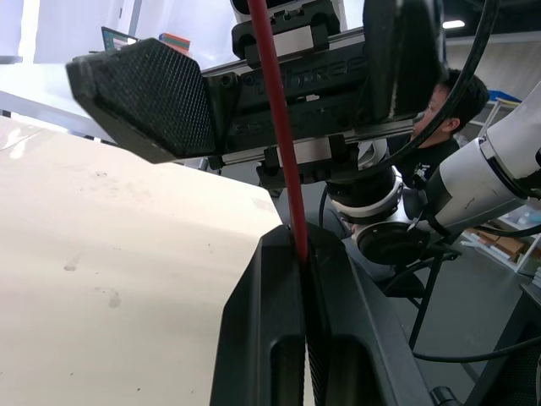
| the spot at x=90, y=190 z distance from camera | 47.2 centimeters |
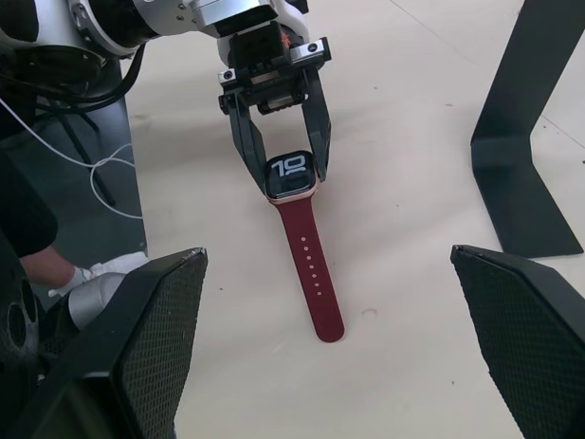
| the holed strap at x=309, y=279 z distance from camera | 23.8 centimeters |
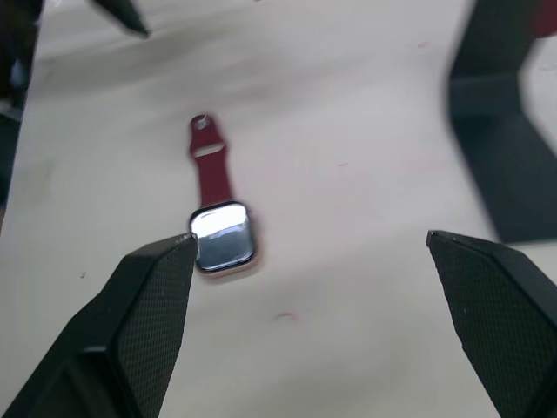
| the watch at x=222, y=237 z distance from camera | 18.1 centimeters |
